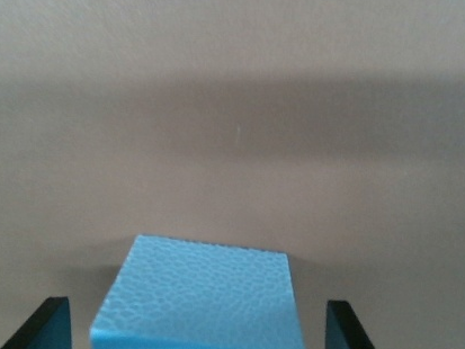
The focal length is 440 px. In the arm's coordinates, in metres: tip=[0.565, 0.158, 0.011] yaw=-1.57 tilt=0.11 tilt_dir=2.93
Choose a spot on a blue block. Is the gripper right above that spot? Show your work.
Blue block: at (194, 324)
Spot straight below the gripper: (202, 310)
Gap right in the image: about 0.000 m
Gap up in the image: about 0.016 m (measured parallel to the ground, though from here the point appears below the landing spot)
Image right, in the arm's axes = (cos(yaw), sin(yaw)) = (cos(-1.57), sin(-1.57)) = (0.001, -1.000)
Image up, in the arm's axes = (-sin(yaw), cos(yaw)) = (1.000, 0.001)
Move = gap right * image right + gap up * image up = 0.000 * (0.001, -1.000) + 0.016 * (1.000, 0.001) = (0.016, 0.000) m
Target = tip + move = (0.565, 0.158) + (0.016, 0.000) = (0.581, 0.158) m
Distance to move = sqrt(0.016^2 + 0.000^2) = 0.016 m
Lined up (within 0.02 m)? 0.016 < 0.02, so yes
